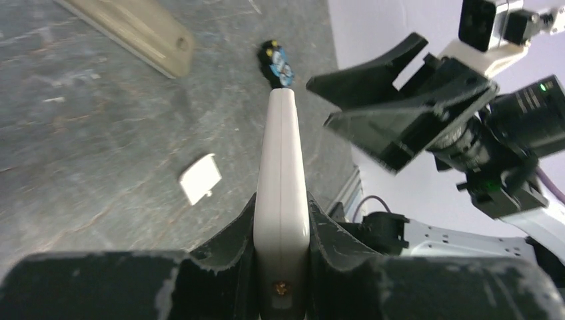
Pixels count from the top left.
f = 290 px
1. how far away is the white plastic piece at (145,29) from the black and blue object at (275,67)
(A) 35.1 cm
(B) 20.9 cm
B
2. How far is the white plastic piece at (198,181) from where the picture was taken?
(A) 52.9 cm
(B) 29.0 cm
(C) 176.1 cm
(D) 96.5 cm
B
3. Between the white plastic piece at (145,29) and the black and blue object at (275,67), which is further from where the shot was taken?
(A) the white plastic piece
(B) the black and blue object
B
